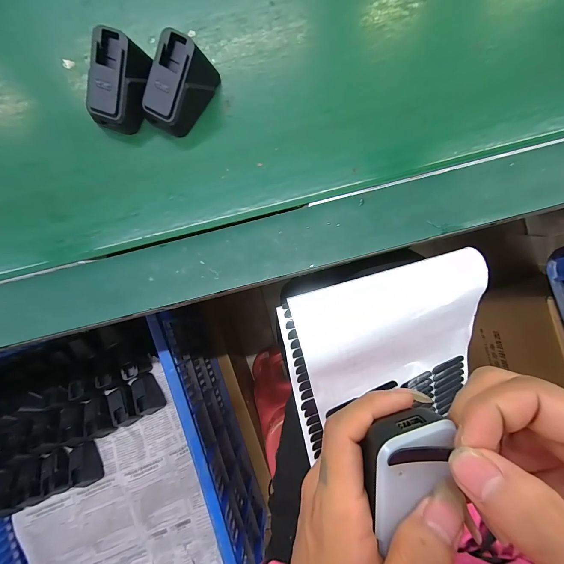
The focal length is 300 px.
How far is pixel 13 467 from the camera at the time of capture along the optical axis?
0.521m

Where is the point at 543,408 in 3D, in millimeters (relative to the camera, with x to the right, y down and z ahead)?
(106, 51, 120)

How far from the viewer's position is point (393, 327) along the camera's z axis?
0.250 metres

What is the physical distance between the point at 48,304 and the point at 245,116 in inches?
9.19

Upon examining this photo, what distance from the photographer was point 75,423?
1.692ft

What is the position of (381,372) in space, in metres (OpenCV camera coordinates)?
(0.093, 0.085, 0.278)

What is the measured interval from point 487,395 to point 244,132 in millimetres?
260

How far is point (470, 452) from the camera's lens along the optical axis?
0.395ft

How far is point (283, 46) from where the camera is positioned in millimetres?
270

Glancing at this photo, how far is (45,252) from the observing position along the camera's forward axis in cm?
25.4

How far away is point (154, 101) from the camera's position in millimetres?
242

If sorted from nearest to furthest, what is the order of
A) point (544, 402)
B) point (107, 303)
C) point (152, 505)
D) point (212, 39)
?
point (544, 402) → point (107, 303) → point (212, 39) → point (152, 505)

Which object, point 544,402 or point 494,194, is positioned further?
point 494,194

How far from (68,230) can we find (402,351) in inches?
12.28

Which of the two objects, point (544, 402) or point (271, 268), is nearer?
point (544, 402)

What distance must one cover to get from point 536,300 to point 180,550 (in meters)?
0.820

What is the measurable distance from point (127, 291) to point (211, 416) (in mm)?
469

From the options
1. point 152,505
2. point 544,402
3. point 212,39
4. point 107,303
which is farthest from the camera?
point 152,505

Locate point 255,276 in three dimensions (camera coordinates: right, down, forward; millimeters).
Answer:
(-22, -4, 245)

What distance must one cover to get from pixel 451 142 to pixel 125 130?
0.939 ft

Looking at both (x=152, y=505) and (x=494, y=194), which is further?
(x=152, y=505)

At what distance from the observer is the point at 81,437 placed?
50.7 cm

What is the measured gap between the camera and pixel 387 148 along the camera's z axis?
0.259m
